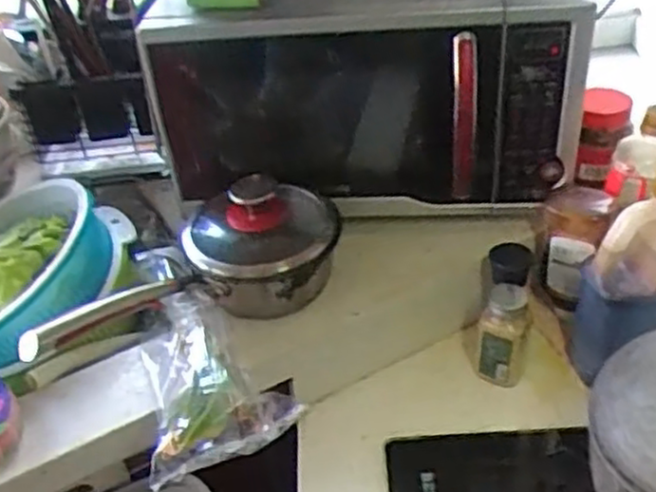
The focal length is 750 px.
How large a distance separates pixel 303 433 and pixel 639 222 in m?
0.420

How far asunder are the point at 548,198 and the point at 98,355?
1.802ft

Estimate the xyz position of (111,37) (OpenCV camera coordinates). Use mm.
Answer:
(-307, -295, 1056)

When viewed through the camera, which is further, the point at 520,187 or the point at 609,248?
the point at 520,187

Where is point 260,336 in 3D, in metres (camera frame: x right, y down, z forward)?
(-0.076, 0.102, 0.843)

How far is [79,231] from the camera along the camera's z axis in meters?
0.871

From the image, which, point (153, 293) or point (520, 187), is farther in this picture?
point (520, 187)

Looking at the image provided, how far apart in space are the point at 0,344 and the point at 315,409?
355 mm

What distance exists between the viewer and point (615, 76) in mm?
1275

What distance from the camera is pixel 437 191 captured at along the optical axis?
930 mm

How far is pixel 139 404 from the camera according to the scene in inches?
30.07

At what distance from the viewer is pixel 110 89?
1.025 m

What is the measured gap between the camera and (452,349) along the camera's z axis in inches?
35.84

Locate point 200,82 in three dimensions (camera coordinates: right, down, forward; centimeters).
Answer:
(-18.8, -24.2, 110.7)

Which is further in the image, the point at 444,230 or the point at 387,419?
the point at 444,230

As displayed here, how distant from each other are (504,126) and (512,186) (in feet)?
0.258

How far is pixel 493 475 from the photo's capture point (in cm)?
77.1

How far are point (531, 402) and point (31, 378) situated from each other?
0.546m

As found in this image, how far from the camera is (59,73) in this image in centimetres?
102.2

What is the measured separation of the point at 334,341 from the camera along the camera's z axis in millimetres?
871

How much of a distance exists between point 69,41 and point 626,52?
882mm
